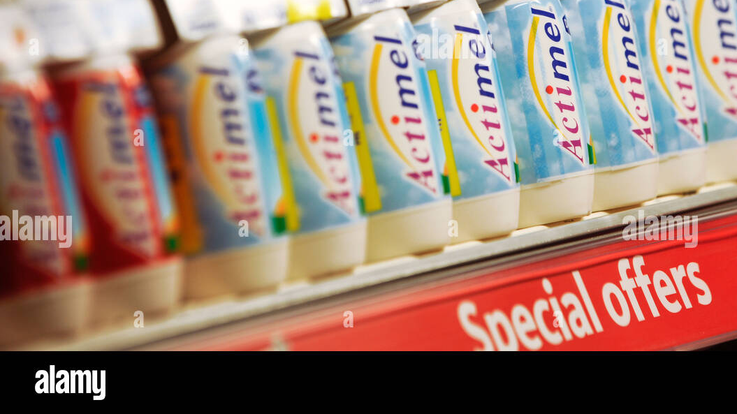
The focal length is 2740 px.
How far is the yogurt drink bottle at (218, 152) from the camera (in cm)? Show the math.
Edges: (201, 40), (245, 295)
Physical size ≈ 7.6 cm
Size in pixels = √((245 − 201)² + (295 − 40)²) = 259 px
Distance from the camera = focal length × physical size / size in pixels = 2740 × 7.6 / 259 = 80.4 cm
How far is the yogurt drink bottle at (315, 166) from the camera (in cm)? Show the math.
Edges: (291, 23), (333, 274)
Physical size ≈ 7.6 cm
Size in pixels = √((333 − 291)² + (274 − 23)²) = 254 px
Distance from the camera = focal length × physical size / size in pixels = 2740 × 7.6 / 254 = 82.0 cm
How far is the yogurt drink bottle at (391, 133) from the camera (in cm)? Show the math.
Edges: (375, 12), (415, 255)
Physical size ≈ 7.4 cm
Size in pixels = √((415 − 375)² + (255 − 12)²) = 246 px
Distance from the camera = focal length × physical size / size in pixels = 2740 × 7.4 / 246 = 82.4 cm
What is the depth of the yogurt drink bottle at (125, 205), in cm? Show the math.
Edges: (97, 56), (145, 316)
Physical size ≈ 7.5 cm
Size in pixels = √((145 − 97)² + (316 − 56)²) = 264 px
Distance from the camera = focal length × physical size / size in pixels = 2740 × 7.5 / 264 = 77.8 cm
